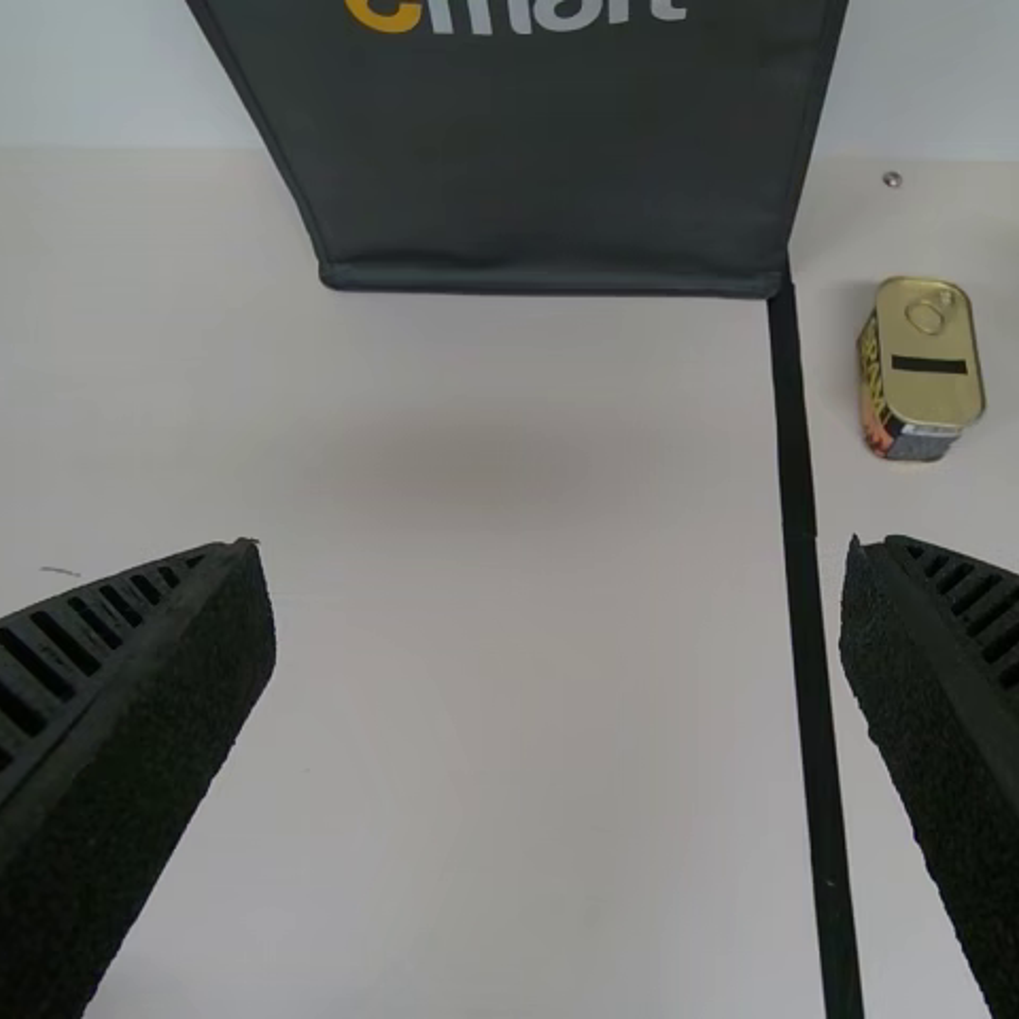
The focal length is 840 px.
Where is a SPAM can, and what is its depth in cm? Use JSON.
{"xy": [920, 351], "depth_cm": 47.0}
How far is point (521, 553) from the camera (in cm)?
46.3
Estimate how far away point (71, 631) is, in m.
0.09
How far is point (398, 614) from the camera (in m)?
0.45
